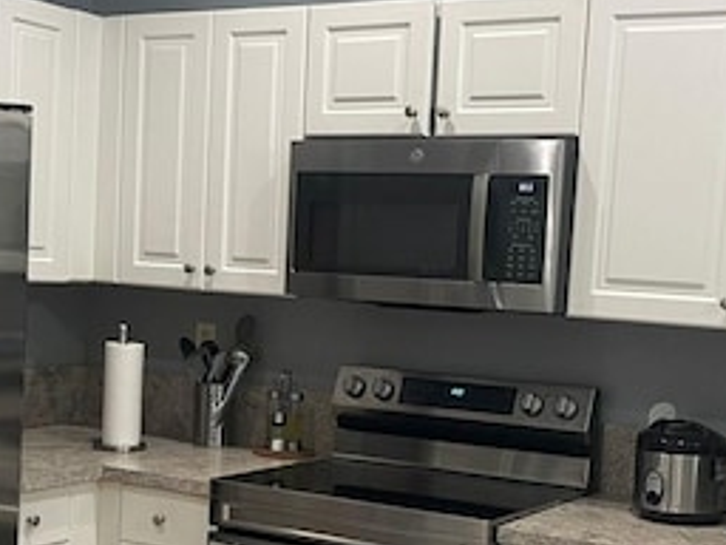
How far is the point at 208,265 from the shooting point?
3.61m

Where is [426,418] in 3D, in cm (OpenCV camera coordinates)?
(18, 41, 361)

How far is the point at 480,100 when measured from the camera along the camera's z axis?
3211 mm

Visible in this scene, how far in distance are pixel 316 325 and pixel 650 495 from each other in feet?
3.97

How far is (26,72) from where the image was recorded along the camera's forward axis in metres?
3.57

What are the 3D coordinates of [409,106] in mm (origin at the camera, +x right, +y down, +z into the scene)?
(117, -410, 3287)

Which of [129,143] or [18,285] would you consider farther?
[129,143]

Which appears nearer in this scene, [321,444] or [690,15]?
[690,15]

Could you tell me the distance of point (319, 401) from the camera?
384 centimetres

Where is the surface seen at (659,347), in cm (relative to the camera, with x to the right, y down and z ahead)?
(77, 20, 336)

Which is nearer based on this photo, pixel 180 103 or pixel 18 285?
pixel 18 285

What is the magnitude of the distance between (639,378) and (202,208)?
4.17ft

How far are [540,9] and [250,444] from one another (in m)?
1.58

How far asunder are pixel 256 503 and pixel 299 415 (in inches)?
27.3

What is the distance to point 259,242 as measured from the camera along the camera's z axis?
11.6 feet

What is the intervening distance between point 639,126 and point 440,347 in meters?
0.94

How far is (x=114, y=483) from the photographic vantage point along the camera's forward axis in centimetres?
341

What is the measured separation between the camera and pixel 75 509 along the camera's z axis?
3334 millimetres

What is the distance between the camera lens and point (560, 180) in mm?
3033

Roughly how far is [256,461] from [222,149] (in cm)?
87

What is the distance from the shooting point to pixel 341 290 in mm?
3309
